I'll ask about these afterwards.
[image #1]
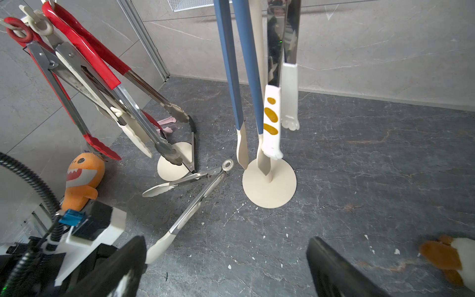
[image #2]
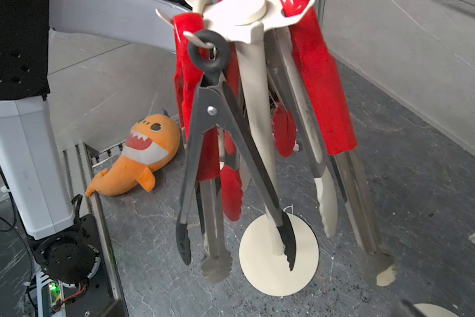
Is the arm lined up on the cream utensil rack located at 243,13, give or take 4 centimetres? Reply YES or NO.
NO
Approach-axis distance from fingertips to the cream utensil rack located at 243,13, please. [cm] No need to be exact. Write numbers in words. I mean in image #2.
Twelve centimetres
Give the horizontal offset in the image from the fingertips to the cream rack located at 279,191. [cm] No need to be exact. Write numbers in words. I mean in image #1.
Right: twelve centimetres
